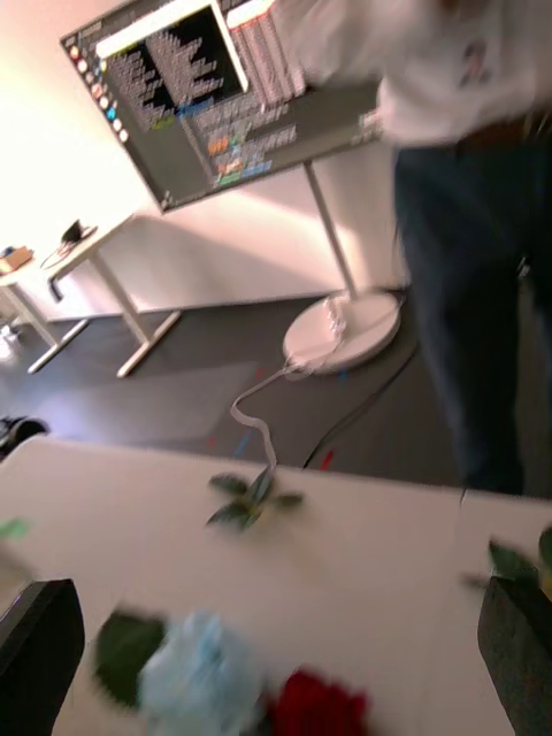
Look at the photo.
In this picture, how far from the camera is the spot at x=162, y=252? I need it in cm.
~273.2 centimeters.
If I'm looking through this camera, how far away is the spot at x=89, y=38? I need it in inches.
~56.9 inches.
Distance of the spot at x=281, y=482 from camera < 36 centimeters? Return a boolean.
False
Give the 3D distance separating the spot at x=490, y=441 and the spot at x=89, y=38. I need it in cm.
~168.2 centimeters.
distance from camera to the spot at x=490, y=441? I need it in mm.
~917 millimeters.
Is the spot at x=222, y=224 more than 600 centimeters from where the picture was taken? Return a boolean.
False
